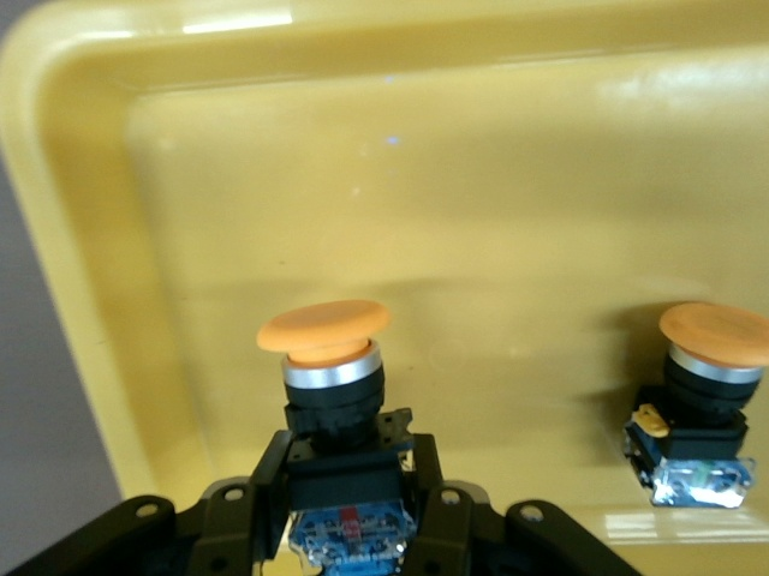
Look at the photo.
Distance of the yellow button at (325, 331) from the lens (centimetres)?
13.0 cm

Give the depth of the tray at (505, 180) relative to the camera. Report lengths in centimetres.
16.8 cm

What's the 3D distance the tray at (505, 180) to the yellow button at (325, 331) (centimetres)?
8.7 cm

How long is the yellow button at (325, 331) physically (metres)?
0.036 m

